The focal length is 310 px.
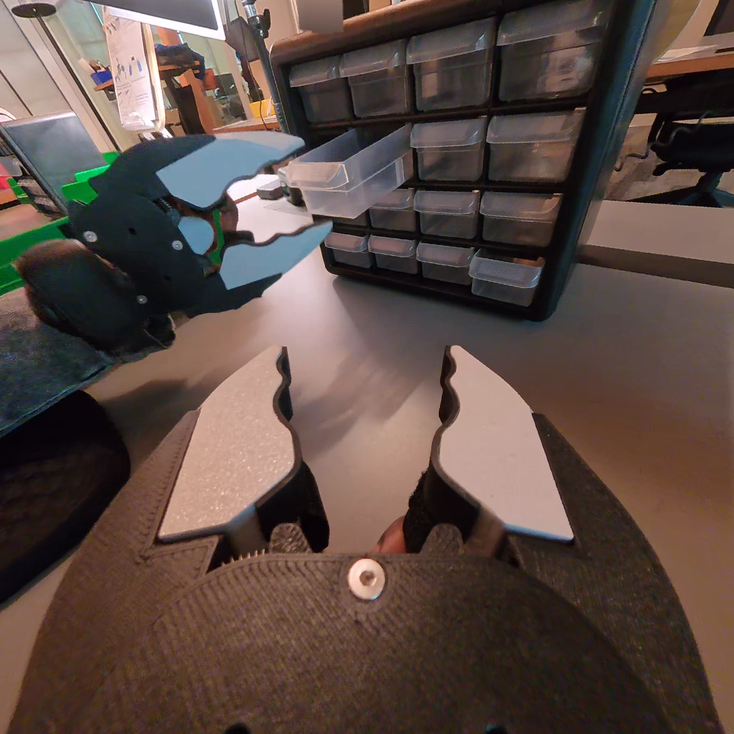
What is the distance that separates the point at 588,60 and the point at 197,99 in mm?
4813

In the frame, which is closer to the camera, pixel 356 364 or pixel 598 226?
pixel 356 364

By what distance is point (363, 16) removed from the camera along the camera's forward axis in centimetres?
20.8

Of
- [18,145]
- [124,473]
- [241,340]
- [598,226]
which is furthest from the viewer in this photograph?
[18,145]

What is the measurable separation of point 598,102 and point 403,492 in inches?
9.82

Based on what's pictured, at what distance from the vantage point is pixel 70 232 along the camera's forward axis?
41.4cm

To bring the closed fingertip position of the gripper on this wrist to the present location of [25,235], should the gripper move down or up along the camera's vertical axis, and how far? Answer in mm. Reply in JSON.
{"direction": "up", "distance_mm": 166}

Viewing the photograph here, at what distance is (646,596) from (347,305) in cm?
32.8

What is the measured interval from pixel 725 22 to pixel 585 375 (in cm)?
231.0

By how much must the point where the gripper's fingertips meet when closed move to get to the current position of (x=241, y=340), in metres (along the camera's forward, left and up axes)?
(0.192, 0.137, 0.020)

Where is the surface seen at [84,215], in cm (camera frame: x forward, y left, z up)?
(17.0, 15.7, 8.4)

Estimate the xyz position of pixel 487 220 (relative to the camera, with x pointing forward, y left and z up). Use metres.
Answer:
(0.254, -0.100, 0.121)

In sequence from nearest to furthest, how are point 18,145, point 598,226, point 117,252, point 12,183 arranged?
point 117,252, point 598,226, point 18,145, point 12,183

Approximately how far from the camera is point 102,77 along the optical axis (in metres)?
3.350

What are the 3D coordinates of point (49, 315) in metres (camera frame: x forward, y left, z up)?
(0.181, 0.186, 0.030)

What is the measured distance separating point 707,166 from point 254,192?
6.164 ft

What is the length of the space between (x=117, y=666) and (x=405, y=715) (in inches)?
1.50

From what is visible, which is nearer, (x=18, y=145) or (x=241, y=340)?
(x=241, y=340)

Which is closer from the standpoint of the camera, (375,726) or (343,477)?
(375,726)

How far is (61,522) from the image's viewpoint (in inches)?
7.78

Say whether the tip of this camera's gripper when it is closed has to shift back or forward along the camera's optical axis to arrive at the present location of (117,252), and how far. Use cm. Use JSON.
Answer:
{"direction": "forward", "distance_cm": 3.8}

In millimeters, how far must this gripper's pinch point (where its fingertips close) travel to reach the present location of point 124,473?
218

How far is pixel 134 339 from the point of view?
0.200 m

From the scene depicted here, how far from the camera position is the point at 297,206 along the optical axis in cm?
65.3

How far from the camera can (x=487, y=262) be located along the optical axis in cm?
25.9

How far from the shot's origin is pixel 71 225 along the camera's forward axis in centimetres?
17.2

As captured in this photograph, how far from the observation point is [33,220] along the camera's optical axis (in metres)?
0.968
